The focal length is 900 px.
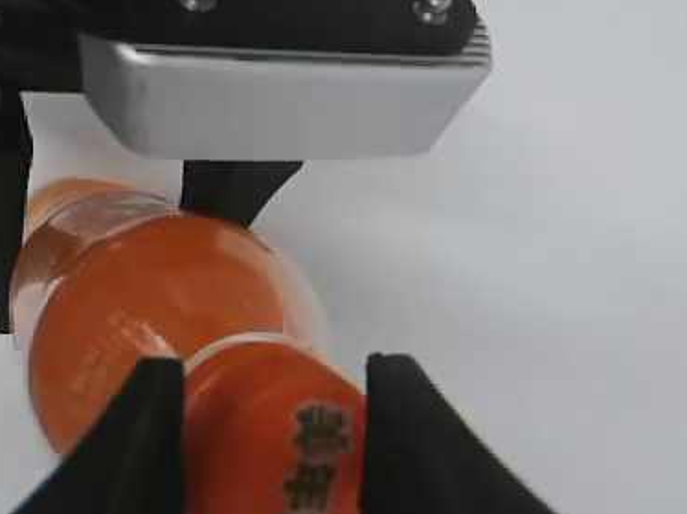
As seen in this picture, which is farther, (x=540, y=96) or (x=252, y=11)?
(x=540, y=96)

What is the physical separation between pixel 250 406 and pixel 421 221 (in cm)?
28.4

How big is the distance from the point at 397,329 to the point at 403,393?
287mm

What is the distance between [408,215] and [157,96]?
0.832 ft

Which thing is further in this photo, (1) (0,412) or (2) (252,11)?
(1) (0,412)

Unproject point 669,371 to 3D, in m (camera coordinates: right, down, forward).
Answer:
(0.155, 0.055, 0.446)

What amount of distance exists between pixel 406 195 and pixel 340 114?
0.755 ft

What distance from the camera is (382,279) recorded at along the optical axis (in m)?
0.388

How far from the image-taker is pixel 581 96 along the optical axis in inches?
16.27

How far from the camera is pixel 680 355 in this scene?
1.467 ft

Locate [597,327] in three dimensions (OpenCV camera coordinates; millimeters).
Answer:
(118, 33, 429)

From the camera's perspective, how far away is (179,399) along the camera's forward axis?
0.108 metres

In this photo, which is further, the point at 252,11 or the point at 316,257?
the point at 316,257

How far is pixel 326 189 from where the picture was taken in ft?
1.229

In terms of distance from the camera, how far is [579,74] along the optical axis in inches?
16.21

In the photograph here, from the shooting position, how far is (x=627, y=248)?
43.0 cm

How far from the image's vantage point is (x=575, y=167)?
1.366 ft
